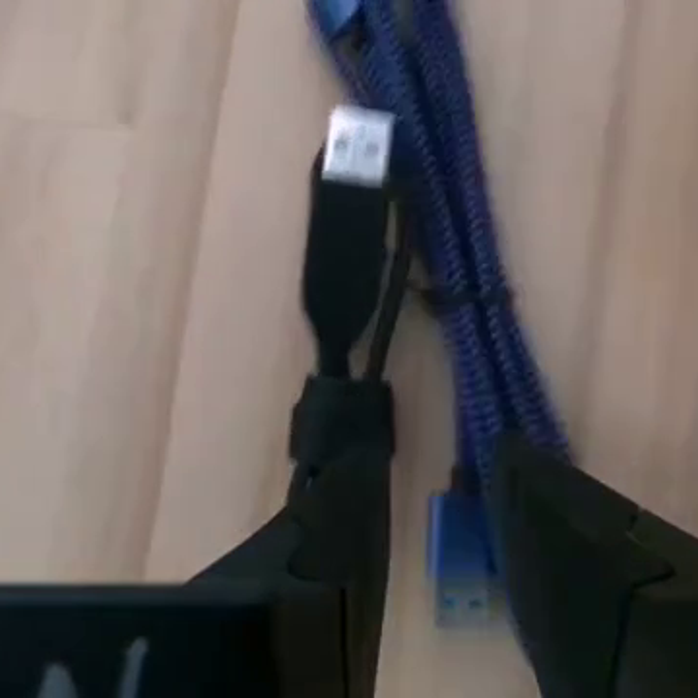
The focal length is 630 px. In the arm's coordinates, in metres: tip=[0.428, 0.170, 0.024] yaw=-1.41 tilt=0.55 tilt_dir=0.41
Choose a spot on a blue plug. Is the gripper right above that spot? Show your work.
Blue plug: pixel (464, 580)
Going straight down, the gripper lands at: (452, 465)
Error right in the picture ≈ 0.001 m
Error up in the picture ≈ -0.024 m
Picture right, in the arm's axes = (cos(yaw), sin(yaw)) = (cos(-1.41), sin(-1.41)) = (0.160, -0.987)
Picture up, in the arm's axes = (-sin(yaw), cos(yaw)) = (0.987, 0.160)
Move = error right * picture right + error up * picture up = 0.001 * (0.160, -0.987) + (-0.024) * (0.987, 0.160) = (-0.024, -0.005) m
New position = tip + move = (0.428, 0.170) + (-0.024, -0.005) = (0.404, 0.165) m
Length of the move = sqrt((-0.024)^2 + (-0.005)^2) = 0.025 m
Lined up (within 0.02 m)? 0.025 >= 0.02, so no
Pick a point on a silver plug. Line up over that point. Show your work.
Silver plug: pixel (349, 214)
Going straight down, the gripper lands at: (452, 465)
Error right in the picture ≈ -0.018 m
Error up in the picture ≈ 0.049 m
Picture right, in the arm's axes = (cos(yaw), sin(yaw)) = (cos(-1.41), sin(-1.41)) = (0.160, -0.987)
Picture up, in the arm's axes = (-sin(yaw), cos(yaw)) = (0.987, 0.160)
Move = error right * picture right + error up * picture up = -0.018 * (0.160, -0.987) + 0.049 * (0.987, 0.160) = (0.045, 0.026) m
New position = tip + move = (0.428, 0.170) + (0.045, 0.026) = (0.473, 0.196) m
Length of the move = sqrt(0.045^2 + 0.026^2) = 0.052 m
Already lined up (within 0.02 m)? 0.052 >= 0.02, so no
